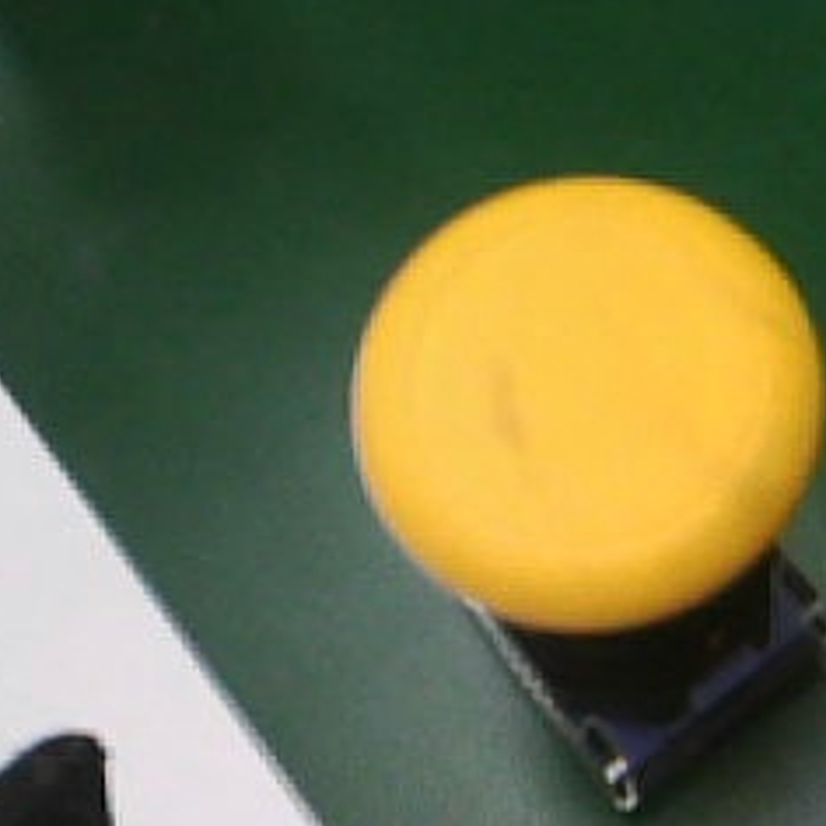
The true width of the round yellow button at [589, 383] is 3.9 centimetres.
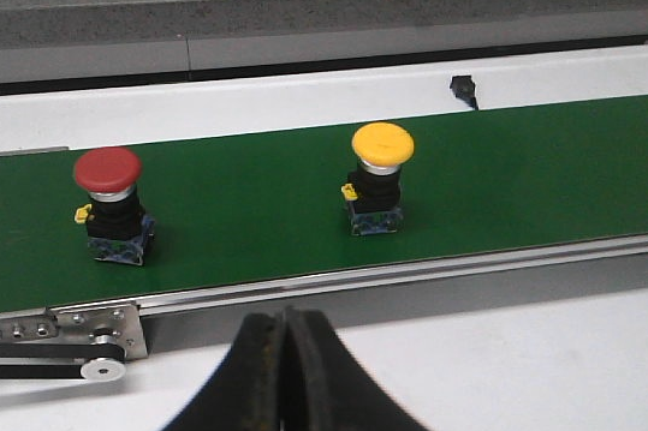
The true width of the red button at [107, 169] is 3.8 centimetres.
